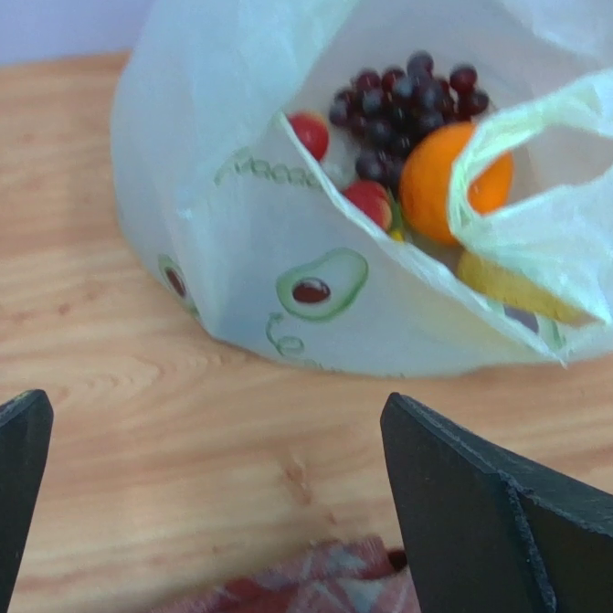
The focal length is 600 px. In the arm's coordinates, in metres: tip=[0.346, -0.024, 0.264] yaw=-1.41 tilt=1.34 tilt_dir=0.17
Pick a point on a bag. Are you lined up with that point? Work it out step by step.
Bag: at (301, 286)
Where the gripper would land if lowered vertically: (227, 542)
Error right in the picture ≈ 0.042 m
Error up in the picture ≈ 0.126 m
Picture right, in the arm's axes = (cos(yaw), sin(yaw)) = (cos(-1.41), sin(-1.41)) = (0.160, -0.987)
Picture up, in the arm's axes = (-sin(yaw), cos(yaw)) = (0.987, 0.160)
Move = error right * picture right + error up * picture up = 0.042 * (0.160, -0.987) + 0.126 * (0.987, 0.160) = (0.131, -0.021) m
Goal = tip + move = (0.346, -0.024) + (0.131, -0.021) = (0.477, -0.045) m
Length of the move = sqrt(0.131^2 + (-0.021)^2) = 0.133 m
Lined up (within 0.02 m)? 0.133 >= 0.02, so no
